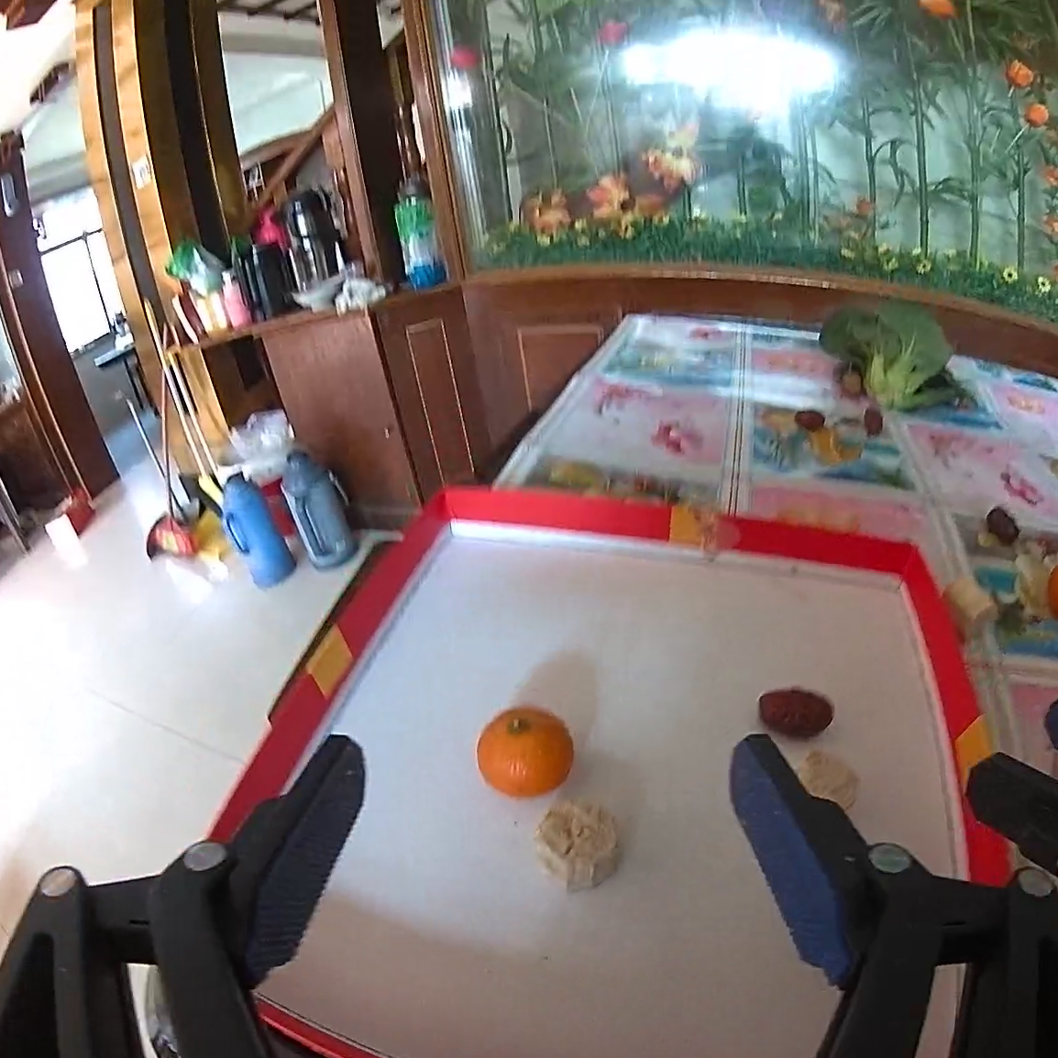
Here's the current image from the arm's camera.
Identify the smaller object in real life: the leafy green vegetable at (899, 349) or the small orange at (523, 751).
The small orange.

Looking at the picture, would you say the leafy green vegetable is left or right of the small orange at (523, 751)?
Right.

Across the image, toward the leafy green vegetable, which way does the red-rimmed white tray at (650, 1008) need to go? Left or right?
Right.

